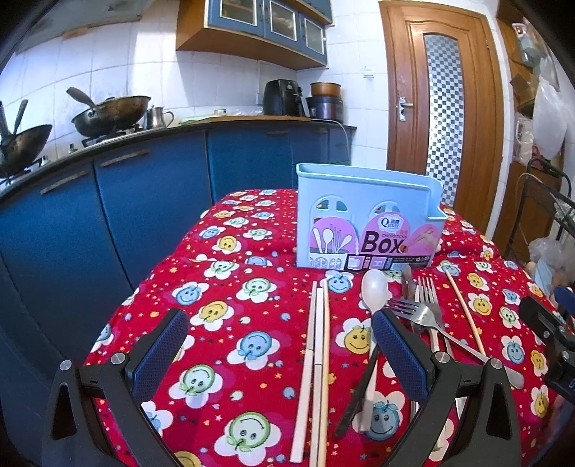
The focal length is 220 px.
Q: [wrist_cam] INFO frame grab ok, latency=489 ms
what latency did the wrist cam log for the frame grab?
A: The wrist cam logged a latency of 489 ms.
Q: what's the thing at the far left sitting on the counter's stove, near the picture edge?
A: a dark pan
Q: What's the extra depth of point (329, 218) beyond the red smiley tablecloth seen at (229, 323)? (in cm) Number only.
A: 3.4
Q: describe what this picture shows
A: A kitchen with blue cabinets and a table under a red flowery cloth, holding chopsticks, spoons, forks and a light blue box, with black gripper parts at the edges.
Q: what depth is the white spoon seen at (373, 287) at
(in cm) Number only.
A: 20.8
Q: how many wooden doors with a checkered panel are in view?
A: just one
